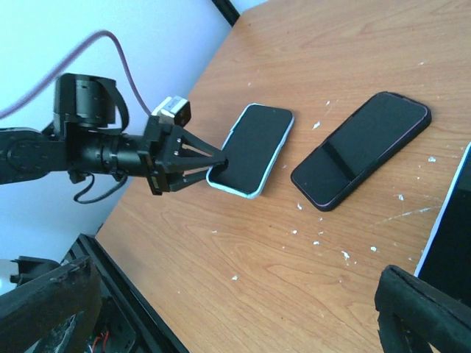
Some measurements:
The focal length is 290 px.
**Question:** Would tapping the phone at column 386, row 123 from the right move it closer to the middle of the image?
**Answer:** yes

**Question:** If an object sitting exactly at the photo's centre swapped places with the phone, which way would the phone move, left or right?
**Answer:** left

